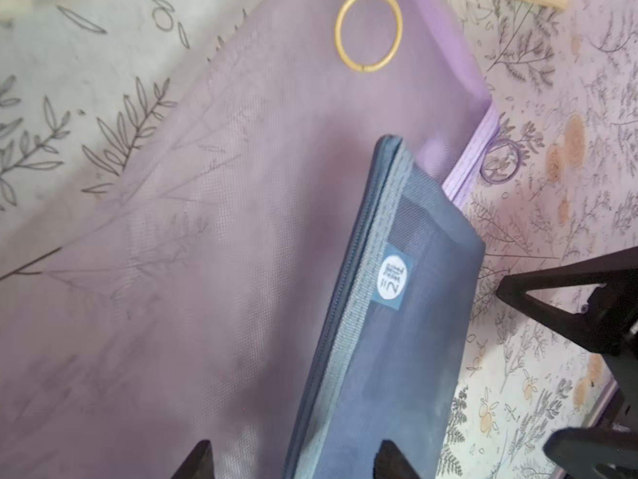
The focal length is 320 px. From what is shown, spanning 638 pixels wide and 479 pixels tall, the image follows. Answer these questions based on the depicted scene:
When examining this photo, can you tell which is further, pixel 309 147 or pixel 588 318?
pixel 588 318

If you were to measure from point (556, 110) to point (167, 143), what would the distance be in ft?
0.90

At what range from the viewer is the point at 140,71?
9.9 cm

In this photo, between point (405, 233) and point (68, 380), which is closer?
point (68, 380)

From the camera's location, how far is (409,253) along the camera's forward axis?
14.7 cm

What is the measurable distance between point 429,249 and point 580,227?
21.1 cm

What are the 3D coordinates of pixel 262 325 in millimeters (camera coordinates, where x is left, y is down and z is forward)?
(22, 31, 120)

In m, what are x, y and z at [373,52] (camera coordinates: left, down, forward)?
(-0.023, -0.076, 0.150)

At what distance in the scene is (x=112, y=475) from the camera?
0.09m

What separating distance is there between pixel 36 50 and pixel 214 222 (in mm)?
62

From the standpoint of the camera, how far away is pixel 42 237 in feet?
0.28

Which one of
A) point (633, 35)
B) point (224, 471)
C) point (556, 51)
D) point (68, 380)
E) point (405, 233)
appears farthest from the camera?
point (633, 35)

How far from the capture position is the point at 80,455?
87 millimetres

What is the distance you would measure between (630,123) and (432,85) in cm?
30.1

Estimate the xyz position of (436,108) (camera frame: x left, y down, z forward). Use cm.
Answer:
(-6.0, -6.2, 17.6)

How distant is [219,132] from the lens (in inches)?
4.41

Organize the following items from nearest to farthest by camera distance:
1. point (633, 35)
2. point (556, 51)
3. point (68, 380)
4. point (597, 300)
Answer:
point (68, 380), point (597, 300), point (556, 51), point (633, 35)

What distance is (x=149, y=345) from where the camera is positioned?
98 mm

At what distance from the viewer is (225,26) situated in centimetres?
11.4

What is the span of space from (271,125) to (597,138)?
313 mm

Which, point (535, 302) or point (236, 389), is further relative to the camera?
point (535, 302)

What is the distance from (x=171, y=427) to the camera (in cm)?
10.1

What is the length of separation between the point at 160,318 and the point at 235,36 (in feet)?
0.30
